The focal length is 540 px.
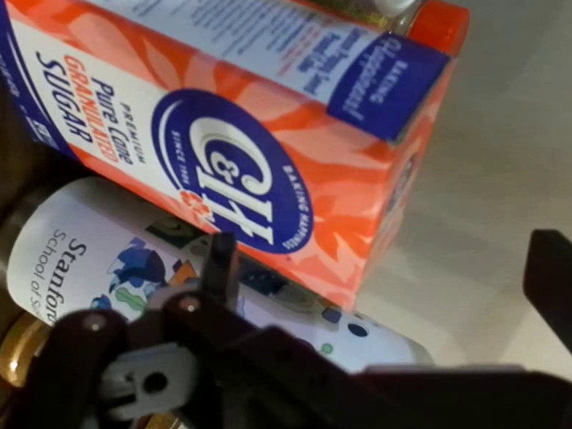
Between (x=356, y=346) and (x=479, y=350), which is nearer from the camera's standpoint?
(x=356, y=346)

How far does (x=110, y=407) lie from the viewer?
108 millimetres

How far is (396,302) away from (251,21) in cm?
47.0

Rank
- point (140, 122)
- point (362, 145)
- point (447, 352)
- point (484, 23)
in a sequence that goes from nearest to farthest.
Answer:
point (362, 145) → point (140, 122) → point (484, 23) → point (447, 352)

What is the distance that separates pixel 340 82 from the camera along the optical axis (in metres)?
0.139

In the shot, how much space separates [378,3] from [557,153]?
0.365m

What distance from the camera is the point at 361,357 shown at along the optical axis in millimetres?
218

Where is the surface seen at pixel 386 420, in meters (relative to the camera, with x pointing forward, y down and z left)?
(0.075, 0.028, -0.014)

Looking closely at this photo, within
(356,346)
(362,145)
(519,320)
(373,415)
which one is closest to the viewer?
(373,415)

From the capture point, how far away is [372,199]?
5.78 inches

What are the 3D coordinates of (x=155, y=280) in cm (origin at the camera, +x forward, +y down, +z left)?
(23.3, 2.8, 5.6)

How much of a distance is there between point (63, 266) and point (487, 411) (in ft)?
0.674

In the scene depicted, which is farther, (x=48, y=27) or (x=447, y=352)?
(x=447, y=352)

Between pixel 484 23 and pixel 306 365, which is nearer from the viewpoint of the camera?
pixel 306 365

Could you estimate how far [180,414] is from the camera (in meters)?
0.116

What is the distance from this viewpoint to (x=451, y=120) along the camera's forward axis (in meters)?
0.480

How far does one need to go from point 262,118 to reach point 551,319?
97mm

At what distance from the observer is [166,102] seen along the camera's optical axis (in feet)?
0.551

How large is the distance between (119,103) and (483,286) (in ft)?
1.429

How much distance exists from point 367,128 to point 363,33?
0.032m

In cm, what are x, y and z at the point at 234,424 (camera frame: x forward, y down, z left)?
(9.9, 3.9, 0.9)

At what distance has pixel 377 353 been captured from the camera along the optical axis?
222mm

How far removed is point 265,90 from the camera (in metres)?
0.142
